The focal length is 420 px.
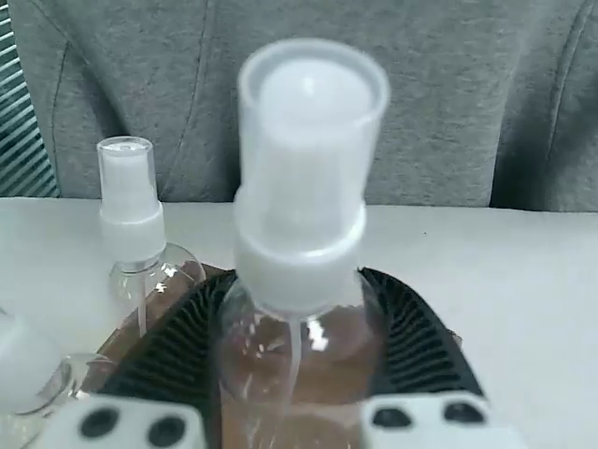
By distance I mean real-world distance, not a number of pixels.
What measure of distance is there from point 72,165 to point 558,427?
0.405 metres

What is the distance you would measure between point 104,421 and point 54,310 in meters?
0.265

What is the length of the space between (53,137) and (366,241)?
27.9cm

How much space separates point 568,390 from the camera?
0.738 feet

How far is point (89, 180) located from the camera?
0.389 meters

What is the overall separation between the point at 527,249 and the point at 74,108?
1.203 ft

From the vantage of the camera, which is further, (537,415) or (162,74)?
(162,74)

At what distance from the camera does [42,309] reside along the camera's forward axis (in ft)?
0.971

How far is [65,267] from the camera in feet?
1.080

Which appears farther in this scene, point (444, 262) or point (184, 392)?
point (444, 262)

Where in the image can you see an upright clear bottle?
[301, 359]

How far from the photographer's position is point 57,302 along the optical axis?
0.300 m

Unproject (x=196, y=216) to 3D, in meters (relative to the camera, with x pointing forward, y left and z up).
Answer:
(0.367, 0.097, 0.007)

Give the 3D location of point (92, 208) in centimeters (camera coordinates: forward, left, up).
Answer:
(39.0, 19.8, 1.5)

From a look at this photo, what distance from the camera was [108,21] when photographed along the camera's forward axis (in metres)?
0.292

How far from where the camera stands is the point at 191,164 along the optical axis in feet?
1.194

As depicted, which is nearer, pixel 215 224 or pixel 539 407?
pixel 539 407

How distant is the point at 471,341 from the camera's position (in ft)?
0.827
